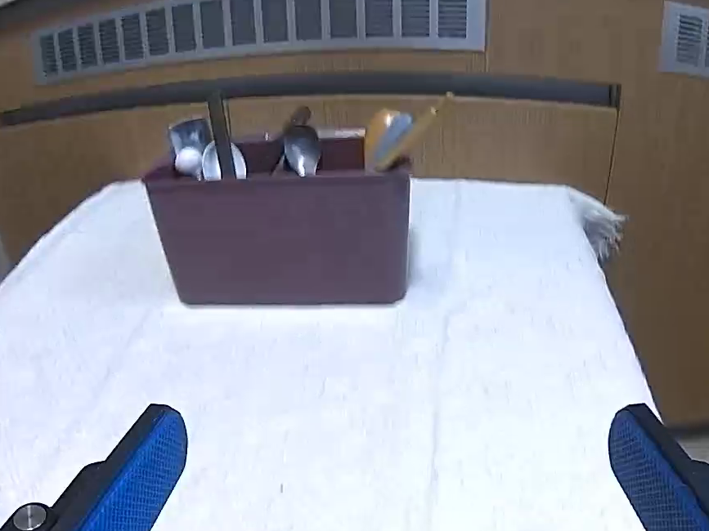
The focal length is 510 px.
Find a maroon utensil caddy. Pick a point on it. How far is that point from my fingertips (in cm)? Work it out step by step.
Where the fingertips would meet: at (400, 399), depth ≈ 12.9 cm
Maroon utensil caddy: at (288, 238), depth ≈ 33.3 cm
Ahead = object depth - fingertip depth = 33.3 - 12.9 = 20.4 cm
Right of the fingertips ≈ -7.4 cm
Down from the fingertips ≈ -5.1 cm
Total distance = sqrt(ahead^2 + right^2 + down^2) = sqrt(20.4^2 + (-7.4)^2 + (-5.1)^2) = 22.3 cm
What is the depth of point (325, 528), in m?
0.215
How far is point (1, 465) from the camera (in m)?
0.222
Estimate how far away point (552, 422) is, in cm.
26.8
